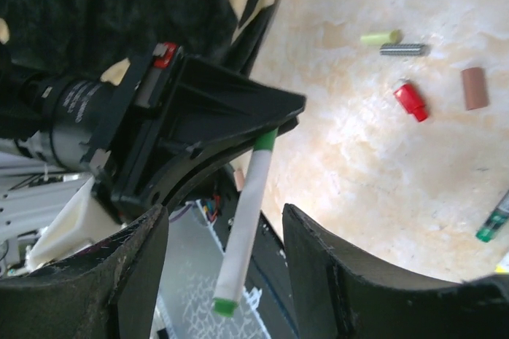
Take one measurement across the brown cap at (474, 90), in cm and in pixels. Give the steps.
Real size ≈ 3.0 cm
Endpoints: (471, 68), (477, 107)
Size in pixels = sqrt((477 - 471)^2 + (107 - 68)^2) = 39 px
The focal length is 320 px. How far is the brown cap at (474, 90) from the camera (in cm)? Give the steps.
Depth = focal length * real size / size in pixels = 320 * 3.0 / 39 = 24.6 cm
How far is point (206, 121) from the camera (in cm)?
18.9
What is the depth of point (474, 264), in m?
0.25
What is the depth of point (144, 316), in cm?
10.7
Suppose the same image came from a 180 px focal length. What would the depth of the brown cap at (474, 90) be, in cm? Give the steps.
Depth = focal length * real size / size in pixels = 180 * 3.0 / 39 = 13.8 cm
